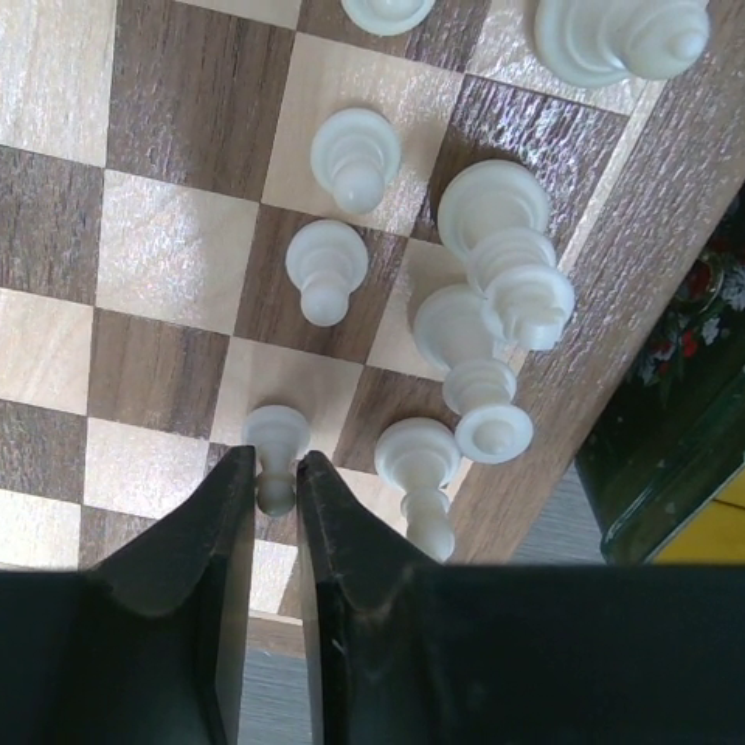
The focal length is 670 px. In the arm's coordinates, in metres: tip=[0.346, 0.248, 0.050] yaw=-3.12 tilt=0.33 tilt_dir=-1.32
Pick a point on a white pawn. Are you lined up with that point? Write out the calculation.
White pawn: at (277, 430)
Where the gripper would land: (271, 461)
Error right in the picture ≈ 0.001 m
Error up in the picture ≈ 0.005 m
Picture right, in the arm's axes = (cos(yaw), sin(yaw)) = (cos(-3.12), sin(-3.12)) = (-1.000, -0.022)
Picture up, in the arm's axes = (-sin(yaw), cos(yaw)) = (0.022, -1.000)
Move = error right × picture right + error up × picture up = 0.001 × (-1.000, -0.022) + 0.005 × (0.022, -1.000) = (-0.001, -0.005) m
Goal = tip + move = (0.346, 0.248) + (-0.001, -0.005) = (0.345, 0.243) m
Distance to move = √((-0.001)² + (-0.005)²) = 0.005 m
Lined up (within 0.02 m)? 0.005 < 0.02, so yes
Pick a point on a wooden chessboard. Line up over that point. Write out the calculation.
Wooden chessboard: at (145, 107)
Where the gripper would land: (271, 461)
Error right in the picture ≈ -0.022 m
Error up in the picture ≈ 0.073 m
Picture right, in the arm's axes = (cos(yaw), sin(yaw)) = (cos(-3.12), sin(-3.12)) = (-1.000, -0.022)
Picture up, in the arm's axes = (-sin(yaw), cos(yaw)) = (0.022, -1.000)
Move = error right × picture right + error up × picture up = -0.022 × (-1.000, -0.022) + 0.073 × (0.022, -1.000) = (0.024, -0.073) m
Goal = tip + move = (0.346, 0.248) + (0.024, -0.073) = (0.370, 0.175) m
Distance to move = √(0.024² + (-0.073)²) = 0.077 m
Lined up before moving (within 0.02 m)? 0.077 ≥ 0.02, so no
